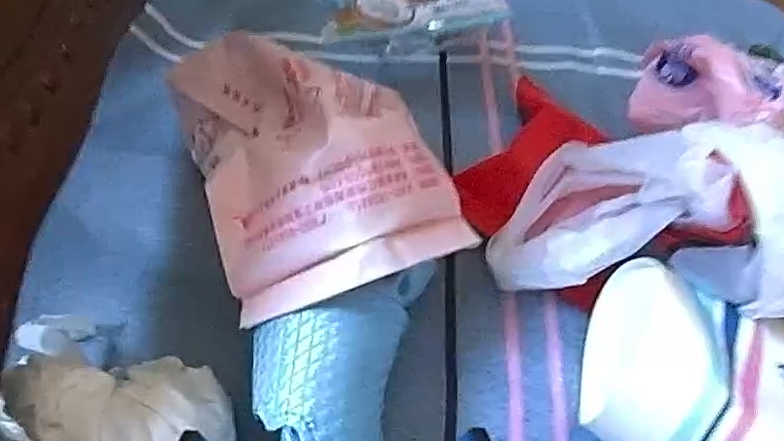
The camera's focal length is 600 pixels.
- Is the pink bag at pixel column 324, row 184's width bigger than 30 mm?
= yes
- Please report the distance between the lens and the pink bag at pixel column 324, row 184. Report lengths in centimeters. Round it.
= 14
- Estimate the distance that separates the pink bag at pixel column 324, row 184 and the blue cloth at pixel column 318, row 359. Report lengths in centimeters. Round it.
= 4
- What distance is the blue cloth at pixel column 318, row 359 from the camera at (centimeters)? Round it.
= 14
